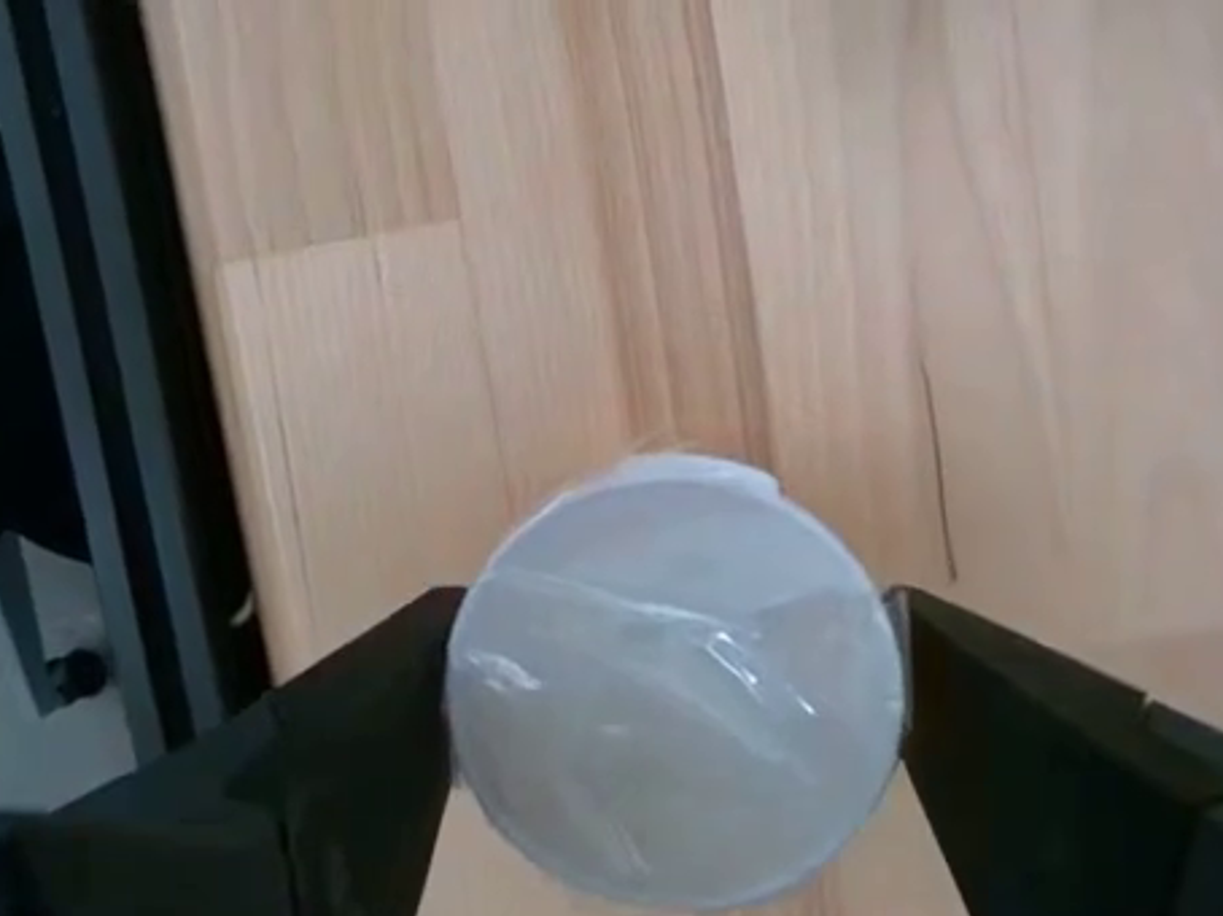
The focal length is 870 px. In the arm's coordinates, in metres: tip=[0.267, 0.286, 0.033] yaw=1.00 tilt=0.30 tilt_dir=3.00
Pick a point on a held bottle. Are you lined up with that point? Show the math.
Held bottle: at (677, 688)
Going straight down, the gripper lands at: (690, 634)
Offset right in the image ≈ -0.001 m
Offset up in the image ≈ -0.001 m
Image right, in the arm's axes = (cos(yaw), sin(yaw)) = (cos(1.00), sin(1.00)) = (0.540, 0.841)
Image up, in the arm's axes = (-sin(yaw), cos(yaw)) = (-0.841, 0.540)
Move = offset right × image right + offset up × image up = -0.001 × (0.540, 0.841) + (-0.001) × (-0.841, 0.540) = (0.000, -0.001) m
New position = tip + move = (0.267, 0.286) + (0.000, -0.001) = (0.267, 0.285) m
Distance to move = √(0.000² + (-0.001)²) = 0.001 m
Lined up (within 0.02 m)? 0.001 < 0.02, so yes
